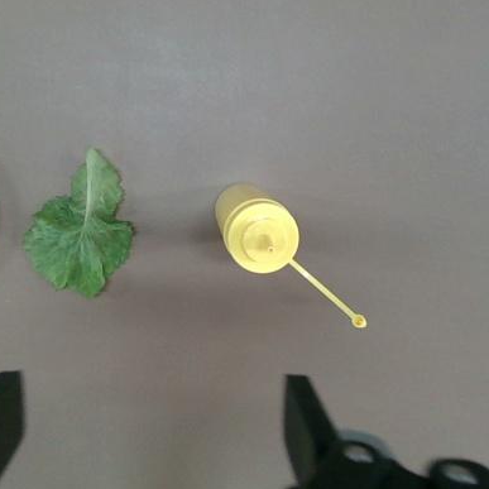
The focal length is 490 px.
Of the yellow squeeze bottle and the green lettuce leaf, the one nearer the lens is the yellow squeeze bottle.
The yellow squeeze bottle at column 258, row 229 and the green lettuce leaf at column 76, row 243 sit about 24.2 cm from each other.
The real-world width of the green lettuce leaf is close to 14.0 cm.
